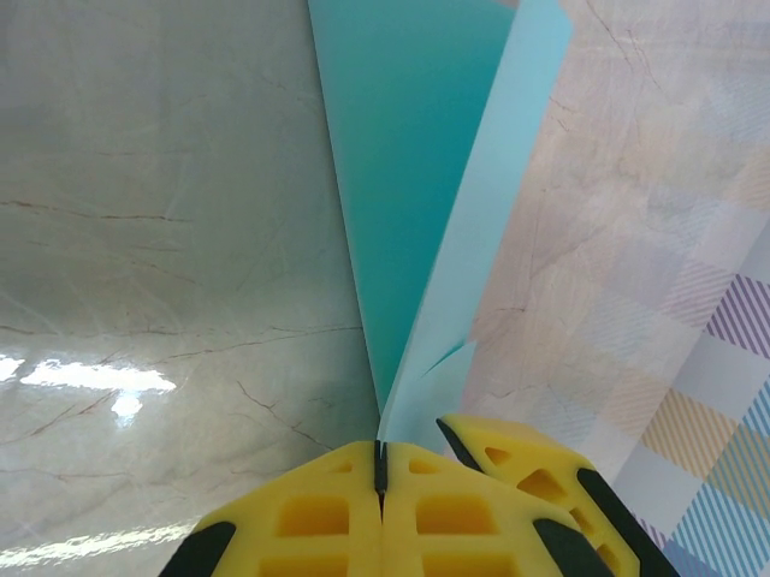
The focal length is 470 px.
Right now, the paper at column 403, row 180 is 7.5 cm from the gripper tips.
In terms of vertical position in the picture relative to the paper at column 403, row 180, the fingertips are further down.
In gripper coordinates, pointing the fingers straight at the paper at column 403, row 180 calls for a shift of 0.6 cm right and 4.2 cm up.
